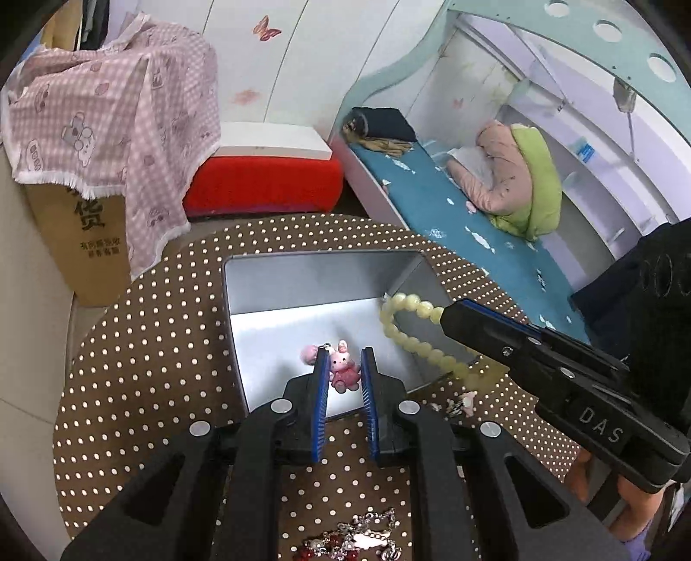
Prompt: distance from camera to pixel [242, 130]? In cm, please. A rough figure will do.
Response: Its depth is about 100cm.

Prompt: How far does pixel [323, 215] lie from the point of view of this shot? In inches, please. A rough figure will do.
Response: About 11in.

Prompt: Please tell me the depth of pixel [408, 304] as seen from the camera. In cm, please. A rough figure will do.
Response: Looks like 16cm.

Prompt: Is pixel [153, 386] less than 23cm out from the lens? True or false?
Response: true

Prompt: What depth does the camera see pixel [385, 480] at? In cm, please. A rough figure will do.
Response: That's 15cm.

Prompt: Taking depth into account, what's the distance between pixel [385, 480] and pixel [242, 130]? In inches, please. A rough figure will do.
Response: roughly 52in

